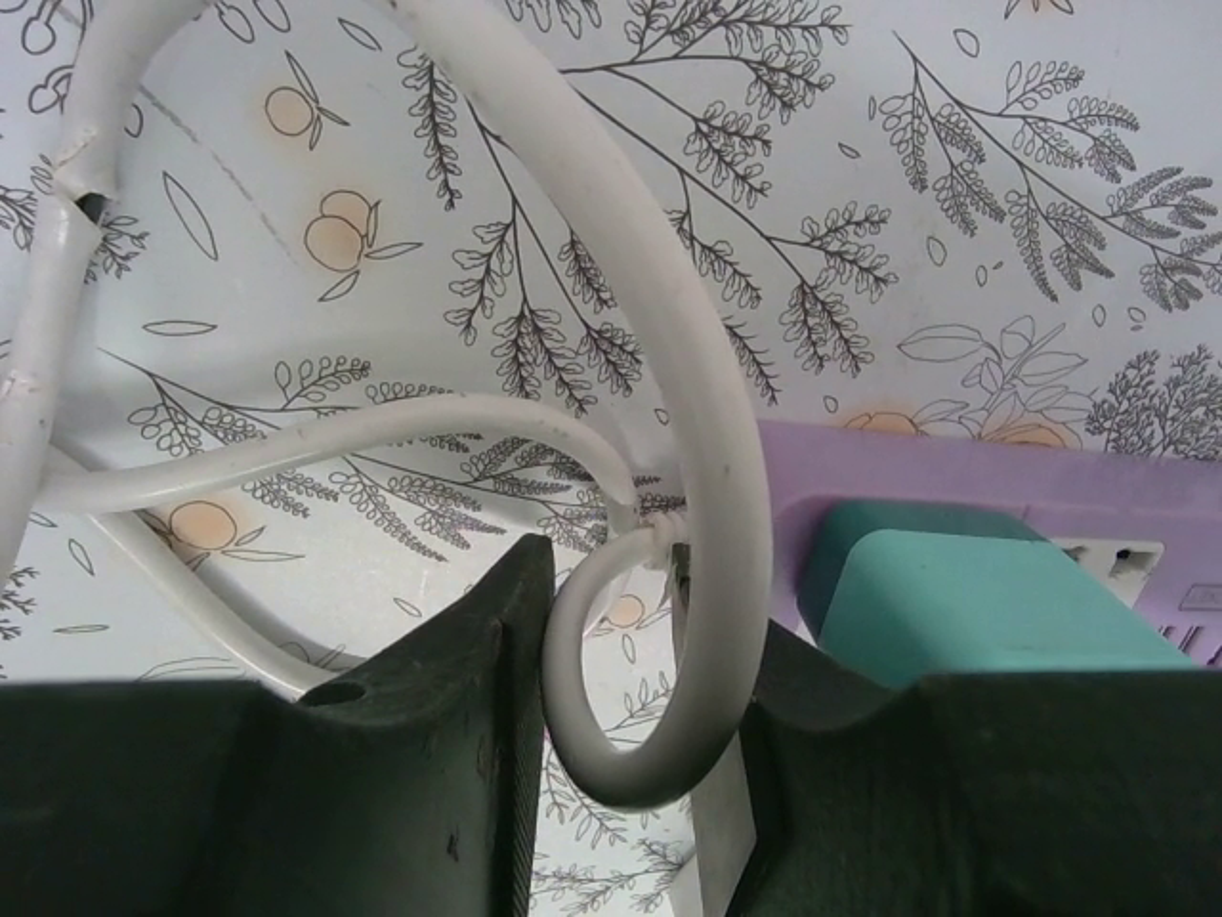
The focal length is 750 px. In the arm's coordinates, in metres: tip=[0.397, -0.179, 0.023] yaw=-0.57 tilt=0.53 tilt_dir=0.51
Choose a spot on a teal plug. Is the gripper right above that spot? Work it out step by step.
Teal plug: pixel (913, 591)
Where the gripper would land: (609, 554)
Offset right in the picture ~ 0.034 m
Offset up in the picture ~ 0.016 m (as if seen from straight overhead; perspective puts the point's pixel below the landing spot)
Picture right, in the arm's axes = (cos(yaw), sin(yaw)) = (cos(-0.57), sin(-0.57)) = (0.842, -0.540)
Picture up, in the arm's axes = (-sin(yaw), cos(yaw)) = (0.540, 0.842)
Move = offset right * picture right + offset up * picture up = 0.034 * (0.842, -0.540) + 0.016 * (0.540, 0.842) = (0.037, -0.005) m
Target = tip + move = (0.397, -0.179) + (0.037, -0.005) = (0.434, -0.184) m
Length of the move = sqrt(0.037**2 + (-0.005)**2) = 0.037 m
Lined up (within 0.02 m)? 0.037 >= 0.02, so no
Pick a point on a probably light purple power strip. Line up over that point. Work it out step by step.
Probably light purple power strip: pixel (1072, 495)
Where the gripper would land: (609, 554)
Offset right in the picture ~ 0.100 m
Offset up in the picture ~ 0.006 m
Picture right, in the arm's axes = (cos(yaw), sin(yaw)) = (cos(-0.57), sin(-0.57)) = (0.842, -0.540)
Picture up, in the arm's axes = (-sin(yaw), cos(yaw)) = (0.540, 0.842)
Move = offset right * picture right + offset up * picture up = 0.100 * (0.842, -0.540) + 0.006 * (0.540, 0.842) = (0.087, -0.049) m
Target = tip + move = (0.397, -0.179) + (0.087, -0.049) = (0.484, -0.228) m
Length of the move = sqrt(0.087**2 + (-0.049)**2) = 0.100 m
Already lined up (within 0.02 m)? 0.100 >= 0.02, so no
